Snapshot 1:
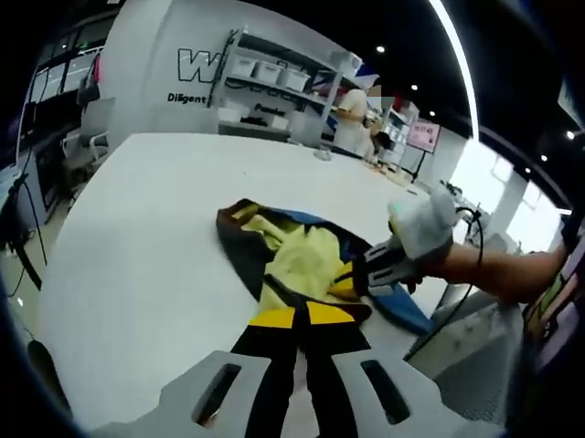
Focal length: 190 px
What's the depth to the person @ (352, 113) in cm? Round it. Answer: Somewhere near 152 centimetres.
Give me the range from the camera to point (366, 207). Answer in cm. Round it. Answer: I'd estimate 64 centimetres.
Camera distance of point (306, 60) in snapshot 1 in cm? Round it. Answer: It's roughly 203 centimetres from the lens.
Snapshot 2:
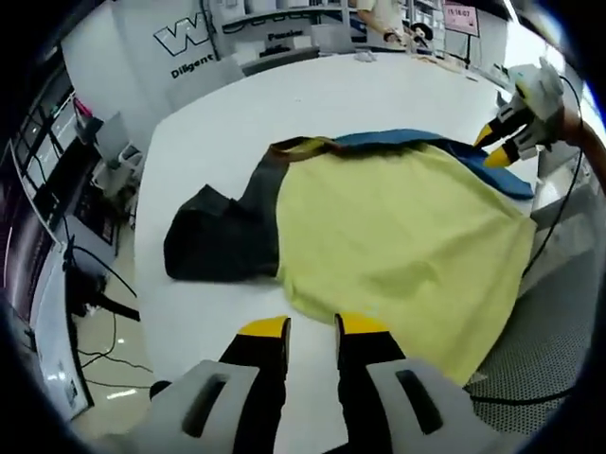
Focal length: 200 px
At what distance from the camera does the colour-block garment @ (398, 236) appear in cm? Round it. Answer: It's about 21 centimetres away.
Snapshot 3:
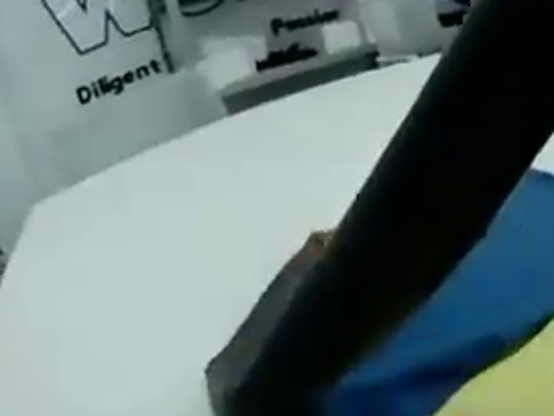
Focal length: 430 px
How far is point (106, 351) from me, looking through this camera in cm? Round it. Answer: Close to 32 centimetres.
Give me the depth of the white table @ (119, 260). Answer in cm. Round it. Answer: Looks like 46 centimetres.
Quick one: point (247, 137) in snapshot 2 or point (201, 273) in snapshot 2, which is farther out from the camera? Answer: It's point (247, 137) in snapshot 2.
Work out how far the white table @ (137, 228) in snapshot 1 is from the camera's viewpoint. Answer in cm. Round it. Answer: It's about 24 centimetres away.
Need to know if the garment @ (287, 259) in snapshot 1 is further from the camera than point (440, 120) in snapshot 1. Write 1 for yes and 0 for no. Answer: 0
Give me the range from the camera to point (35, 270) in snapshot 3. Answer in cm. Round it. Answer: The depth is 53 centimetres.
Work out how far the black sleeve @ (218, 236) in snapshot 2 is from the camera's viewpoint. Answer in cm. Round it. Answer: The depth is 24 centimetres.
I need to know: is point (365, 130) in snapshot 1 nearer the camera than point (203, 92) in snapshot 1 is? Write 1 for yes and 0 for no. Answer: 1
